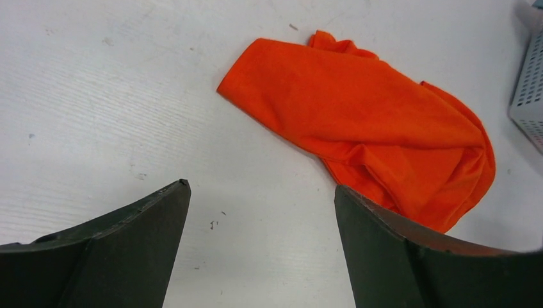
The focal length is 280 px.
Query: distance camera the orange cloth
Result: 33.9 cm
Query: Grasp planning: width of the orange cloth?
Result: 14.7 cm
